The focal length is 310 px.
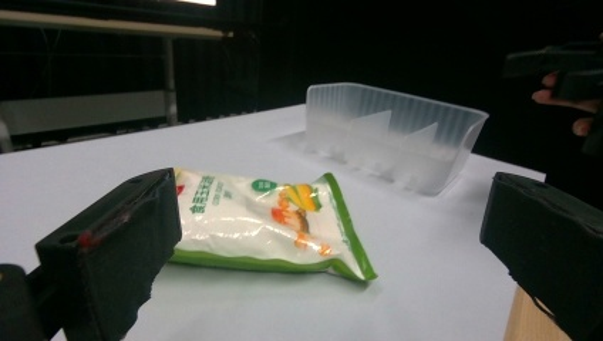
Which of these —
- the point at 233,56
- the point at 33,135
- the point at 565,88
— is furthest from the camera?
the point at 233,56

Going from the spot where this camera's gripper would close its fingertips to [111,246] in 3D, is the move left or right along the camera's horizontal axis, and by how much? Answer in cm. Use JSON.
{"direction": "left", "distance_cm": 4.8}

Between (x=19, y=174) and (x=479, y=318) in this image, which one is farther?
(x=19, y=174)

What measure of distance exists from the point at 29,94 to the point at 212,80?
48.73 inches

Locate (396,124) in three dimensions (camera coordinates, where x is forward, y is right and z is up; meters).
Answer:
(0.512, 0.160, 0.076)

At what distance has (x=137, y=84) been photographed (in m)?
1.842

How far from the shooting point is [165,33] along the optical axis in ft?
3.912

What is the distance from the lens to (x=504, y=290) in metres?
0.244

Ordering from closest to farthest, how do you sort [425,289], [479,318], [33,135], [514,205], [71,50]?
[514,205], [479,318], [425,289], [71,50], [33,135]

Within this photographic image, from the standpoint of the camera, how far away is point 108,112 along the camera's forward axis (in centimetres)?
163.2

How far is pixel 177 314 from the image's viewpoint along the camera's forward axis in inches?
7.57

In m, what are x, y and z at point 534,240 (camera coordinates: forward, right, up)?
(0.062, 0.048, -0.014)

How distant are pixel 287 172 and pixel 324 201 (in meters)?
0.105

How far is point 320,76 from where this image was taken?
1.220 metres

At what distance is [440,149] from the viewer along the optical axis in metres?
0.473

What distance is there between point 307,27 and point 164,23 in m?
0.551

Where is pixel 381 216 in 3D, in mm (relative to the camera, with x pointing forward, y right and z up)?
(327, 87, -50)

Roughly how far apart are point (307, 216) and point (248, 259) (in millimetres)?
79

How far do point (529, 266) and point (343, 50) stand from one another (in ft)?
3.666

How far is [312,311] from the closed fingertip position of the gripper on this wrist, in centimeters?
12.9

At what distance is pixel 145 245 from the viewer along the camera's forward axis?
73 millimetres

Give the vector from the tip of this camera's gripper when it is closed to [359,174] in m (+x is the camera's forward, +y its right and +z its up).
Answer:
(0.305, 0.069, 0.001)

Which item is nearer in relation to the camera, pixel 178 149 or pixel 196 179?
pixel 196 179

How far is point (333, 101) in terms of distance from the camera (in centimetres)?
52.5

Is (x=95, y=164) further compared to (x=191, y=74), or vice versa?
(x=191, y=74)

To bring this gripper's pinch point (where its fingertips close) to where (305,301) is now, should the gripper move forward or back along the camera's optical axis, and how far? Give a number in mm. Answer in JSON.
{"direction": "forward", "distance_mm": 101}

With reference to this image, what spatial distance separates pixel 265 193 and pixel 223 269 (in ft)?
0.283
